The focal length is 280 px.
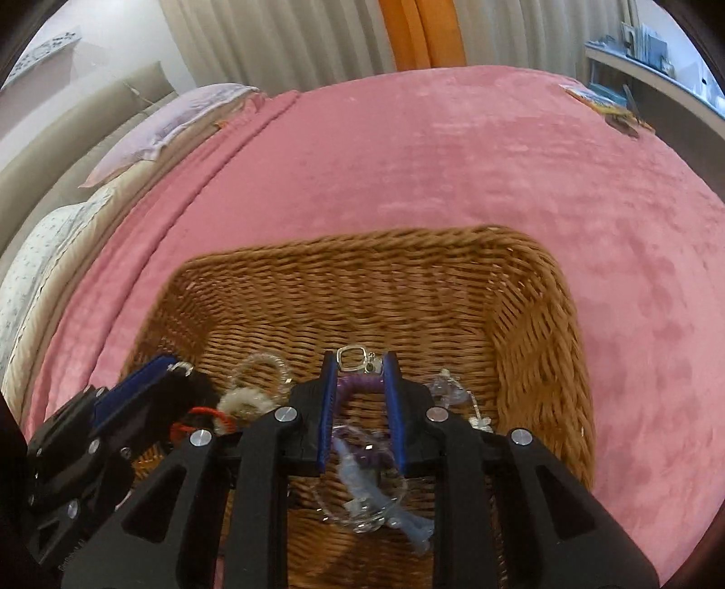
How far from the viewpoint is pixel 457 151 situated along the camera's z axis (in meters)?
0.320

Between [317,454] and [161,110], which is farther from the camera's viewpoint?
[161,110]

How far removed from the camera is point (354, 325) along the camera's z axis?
7.52 inches

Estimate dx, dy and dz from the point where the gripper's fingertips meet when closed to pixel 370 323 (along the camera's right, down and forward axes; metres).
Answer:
(0.005, -0.017, 0.058)

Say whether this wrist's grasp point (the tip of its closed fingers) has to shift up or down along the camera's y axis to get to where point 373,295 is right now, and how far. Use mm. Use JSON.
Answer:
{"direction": "up", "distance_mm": 36}

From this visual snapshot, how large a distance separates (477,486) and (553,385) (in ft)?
0.231

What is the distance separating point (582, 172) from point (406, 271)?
29.8 cm

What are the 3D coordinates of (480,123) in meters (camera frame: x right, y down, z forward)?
(0.198, -0.284, 0.370)

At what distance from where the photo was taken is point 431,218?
0.814 ft

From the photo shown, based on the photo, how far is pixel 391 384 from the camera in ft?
0.325

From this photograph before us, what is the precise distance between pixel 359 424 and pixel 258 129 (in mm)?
831

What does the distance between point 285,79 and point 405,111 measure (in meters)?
1.476

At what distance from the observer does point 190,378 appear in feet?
0.500

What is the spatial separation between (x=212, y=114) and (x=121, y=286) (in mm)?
772

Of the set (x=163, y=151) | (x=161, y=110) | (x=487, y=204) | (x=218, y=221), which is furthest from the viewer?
(x=161, y=110)

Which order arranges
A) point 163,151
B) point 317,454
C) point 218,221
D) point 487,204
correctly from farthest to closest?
point 163,151
point 218,221
point 487,204
point 317,454

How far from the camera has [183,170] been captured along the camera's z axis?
23.73 inches

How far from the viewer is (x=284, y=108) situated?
0.789 meters

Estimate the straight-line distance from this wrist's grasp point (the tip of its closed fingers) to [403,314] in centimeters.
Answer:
6.0

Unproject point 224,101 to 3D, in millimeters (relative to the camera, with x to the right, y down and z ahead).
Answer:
(-535, -758, 807)

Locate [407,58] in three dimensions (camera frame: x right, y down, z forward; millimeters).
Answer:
(272, -1385, 1182)

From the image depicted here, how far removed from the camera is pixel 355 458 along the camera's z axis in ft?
0.373

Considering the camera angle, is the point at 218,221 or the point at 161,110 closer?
the point at 218,221

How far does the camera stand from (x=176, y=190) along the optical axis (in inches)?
20.52

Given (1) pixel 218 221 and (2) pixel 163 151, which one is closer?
(1) pixel 218 221

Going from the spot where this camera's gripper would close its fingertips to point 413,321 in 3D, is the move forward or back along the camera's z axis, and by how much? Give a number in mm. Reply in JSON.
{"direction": "forward", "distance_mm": 49}

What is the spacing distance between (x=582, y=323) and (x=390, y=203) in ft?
0.698
